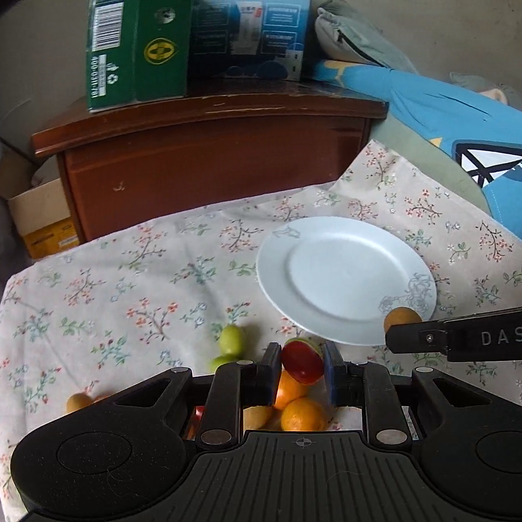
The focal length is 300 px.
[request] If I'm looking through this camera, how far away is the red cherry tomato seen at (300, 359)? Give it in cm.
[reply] Approximately 14 centimetres.
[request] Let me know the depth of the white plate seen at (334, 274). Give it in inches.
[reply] Depth: 13 inches.
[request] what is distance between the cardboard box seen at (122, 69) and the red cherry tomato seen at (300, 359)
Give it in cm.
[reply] ~32 centimetres
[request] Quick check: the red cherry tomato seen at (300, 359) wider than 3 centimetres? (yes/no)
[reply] no
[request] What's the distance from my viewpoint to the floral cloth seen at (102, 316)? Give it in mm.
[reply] It's 251 millimetres away.
